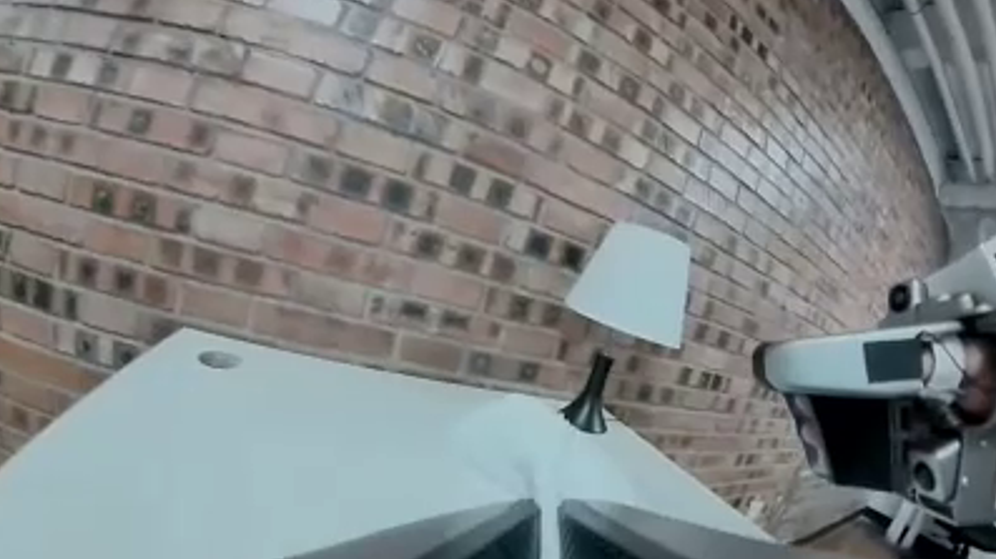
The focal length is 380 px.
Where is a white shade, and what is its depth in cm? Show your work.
Position in the image: (633, 282)
Edge pixels: (620, 332), (652, 231)
Span in pixels = √((652 - 620)² + (332 - 231)²) = 106 px
True span ≈ 16.9 cm
Distance = focal length · true span / span in pixels = 380 · 16.9 / 106 = 60.6 cm
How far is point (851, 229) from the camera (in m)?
1.170
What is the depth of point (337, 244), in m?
0.550
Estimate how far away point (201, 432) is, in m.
0.288
